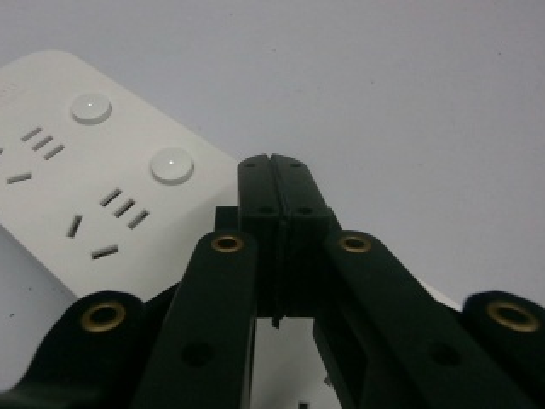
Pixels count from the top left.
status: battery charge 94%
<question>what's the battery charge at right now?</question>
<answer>the battery charge is at 94%.</answer>
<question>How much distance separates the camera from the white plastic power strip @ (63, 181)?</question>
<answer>The camera is separated from the white plastic power strip @ (63, 181) by 11.6 centimetres.</answer>
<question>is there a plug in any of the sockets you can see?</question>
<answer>no, none that i can see.</answer>
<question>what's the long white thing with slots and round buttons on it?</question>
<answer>it's a power strip with sockets and switches.</answer>
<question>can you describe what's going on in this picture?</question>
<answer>a black gripper with its fingers closed together is reaching in from the bottom of the view. behind it, a white power strip with round buttons lies at an angle on a plain pale surface.</answer>
